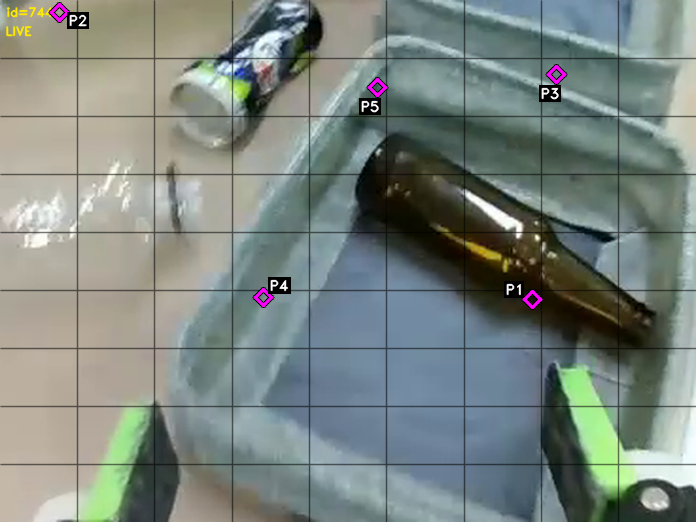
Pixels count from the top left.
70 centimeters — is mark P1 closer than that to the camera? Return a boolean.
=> True
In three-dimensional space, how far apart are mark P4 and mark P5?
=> From mark P4 to mark P5 it is 16.3 centimeters.
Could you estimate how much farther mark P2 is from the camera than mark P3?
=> Behind mark P3, at a greater camera distance, sits mark P2, by 10.5 centimeters.
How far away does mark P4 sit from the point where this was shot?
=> Relative to the camera, mark P4 sits at a depth of 38.3 centimeters.
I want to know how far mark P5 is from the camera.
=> The range from the camera to mark P5 is 44.4 centimeters.
